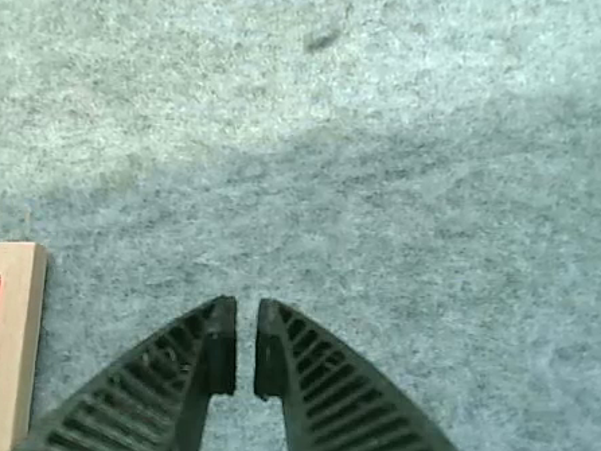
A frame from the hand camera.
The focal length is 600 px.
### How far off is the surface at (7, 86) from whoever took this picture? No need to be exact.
200 millimetres

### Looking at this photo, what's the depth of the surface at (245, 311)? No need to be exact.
178 millimetres

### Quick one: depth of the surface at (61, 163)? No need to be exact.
192 millimetres

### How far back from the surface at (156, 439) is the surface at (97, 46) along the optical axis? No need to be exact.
116 millimetres

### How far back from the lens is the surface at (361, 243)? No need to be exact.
181 millimetres

